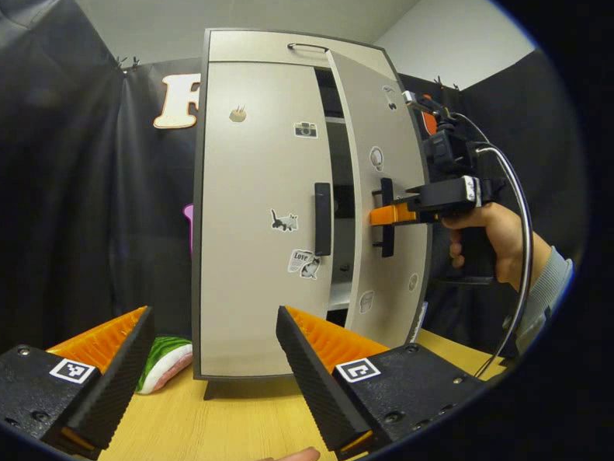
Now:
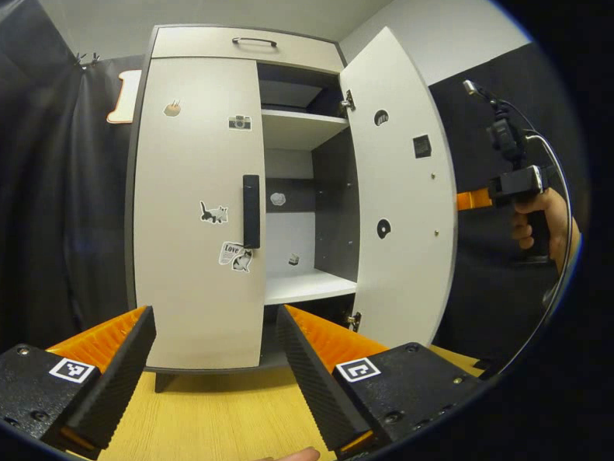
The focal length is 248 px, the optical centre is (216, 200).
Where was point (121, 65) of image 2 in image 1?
[163, 70]
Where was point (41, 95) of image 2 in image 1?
[86, 97]
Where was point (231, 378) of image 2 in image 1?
[282, 384]
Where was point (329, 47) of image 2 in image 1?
[377, 53]
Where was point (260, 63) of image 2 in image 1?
[318, 69]
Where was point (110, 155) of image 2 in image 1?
[158, 160]
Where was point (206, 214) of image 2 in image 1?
[276, 221]
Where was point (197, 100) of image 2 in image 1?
[261, 106]
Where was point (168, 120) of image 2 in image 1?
[234, 126]
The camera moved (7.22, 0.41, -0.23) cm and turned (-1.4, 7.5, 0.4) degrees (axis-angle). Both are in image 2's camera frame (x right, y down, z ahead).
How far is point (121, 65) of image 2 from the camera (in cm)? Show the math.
In image 1: (163, 70)
Lens distortion: too large to triangulate
Depth by eye ≈ 98.0 cm
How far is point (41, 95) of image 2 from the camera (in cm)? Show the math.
In image 1: (86, 97)
Lens distortion: too large to triangulate
Depth by eye ≈ 65.6 cm
